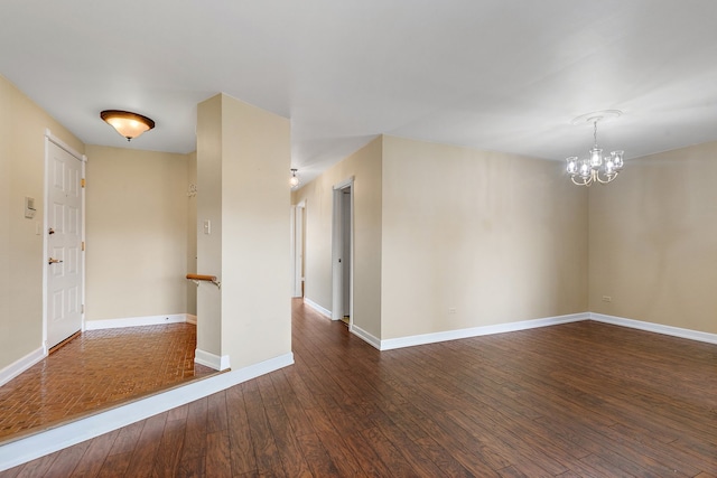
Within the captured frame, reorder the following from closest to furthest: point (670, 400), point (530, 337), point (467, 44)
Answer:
point (467, 44)
point (670, 400)
point (530, 337)

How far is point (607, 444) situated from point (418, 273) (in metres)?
2.33

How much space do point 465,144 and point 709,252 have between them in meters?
3.36

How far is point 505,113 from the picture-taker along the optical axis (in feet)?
10.6

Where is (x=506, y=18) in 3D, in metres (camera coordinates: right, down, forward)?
(0.84, -1.25, 1.88)

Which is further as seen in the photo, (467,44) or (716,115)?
(716,115)

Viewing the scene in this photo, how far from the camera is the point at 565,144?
425 centimetres

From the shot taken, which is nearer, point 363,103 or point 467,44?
point 467,44

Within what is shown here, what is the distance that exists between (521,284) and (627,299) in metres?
1.71

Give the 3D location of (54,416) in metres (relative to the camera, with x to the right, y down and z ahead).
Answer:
(-1.93, 1.13, 2.10)

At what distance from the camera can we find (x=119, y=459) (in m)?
1.90

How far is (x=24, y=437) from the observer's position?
1896mm

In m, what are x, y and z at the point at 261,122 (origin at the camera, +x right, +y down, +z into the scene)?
(-0.92, -1.11, 3.14)

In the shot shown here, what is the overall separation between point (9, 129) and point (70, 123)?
0.95 m

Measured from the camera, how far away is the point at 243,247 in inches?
118

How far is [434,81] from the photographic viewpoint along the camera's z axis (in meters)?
2.61

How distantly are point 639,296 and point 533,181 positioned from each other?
2.26 metres

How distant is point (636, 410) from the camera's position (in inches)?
97.8

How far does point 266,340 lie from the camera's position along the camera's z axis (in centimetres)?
316

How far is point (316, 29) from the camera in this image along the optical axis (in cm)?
198

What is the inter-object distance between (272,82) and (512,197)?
3.64m

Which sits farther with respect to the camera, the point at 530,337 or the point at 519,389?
the point at 530,337

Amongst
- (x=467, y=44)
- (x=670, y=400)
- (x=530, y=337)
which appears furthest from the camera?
(x=530, y=337)
